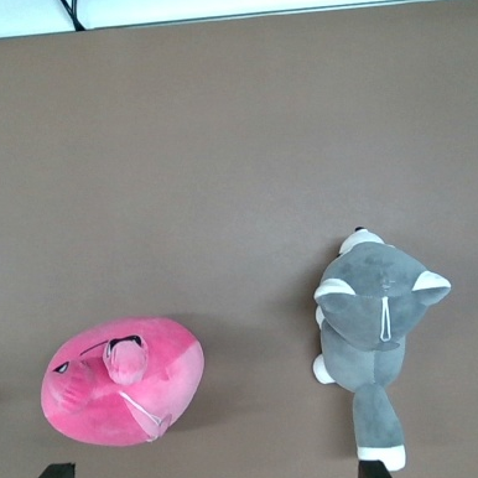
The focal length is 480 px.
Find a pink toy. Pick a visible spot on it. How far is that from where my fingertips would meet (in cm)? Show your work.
Where the fingertips would meet: at (217, 469), depth ≈ 16.4 cm
Pink toy: at (120, 380), depth ≈ 45.9 cm
Ahead = object depth - fingertip depth = 45.9 - 16.4 = 29.5 cm
Right of the fingertips ≈ -11.3 cm
Down from the fingertips ≈ 2.2 cm
Distance = √(ahead² + right² + down²) = √(29.5² + (-11.3)² + 2.2²) = 31.7 cm
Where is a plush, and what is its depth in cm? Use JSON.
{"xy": [374, 294], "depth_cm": 48.3}
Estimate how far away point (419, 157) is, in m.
0.628
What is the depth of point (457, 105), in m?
0.625
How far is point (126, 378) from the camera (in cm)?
45.6
